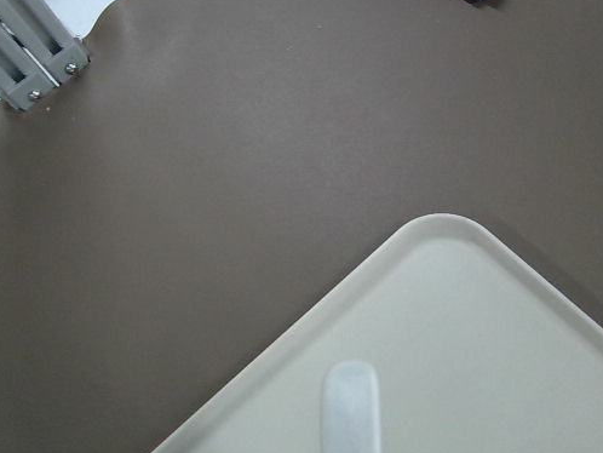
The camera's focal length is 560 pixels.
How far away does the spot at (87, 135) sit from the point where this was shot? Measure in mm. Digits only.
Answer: 401
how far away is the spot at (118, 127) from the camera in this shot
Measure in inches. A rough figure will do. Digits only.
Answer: 16
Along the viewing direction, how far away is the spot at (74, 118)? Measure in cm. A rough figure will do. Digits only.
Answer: 41
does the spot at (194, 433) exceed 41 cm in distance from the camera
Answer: Nope
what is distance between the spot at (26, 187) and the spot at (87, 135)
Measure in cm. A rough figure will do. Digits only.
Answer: 6
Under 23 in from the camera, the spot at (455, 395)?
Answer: Yep
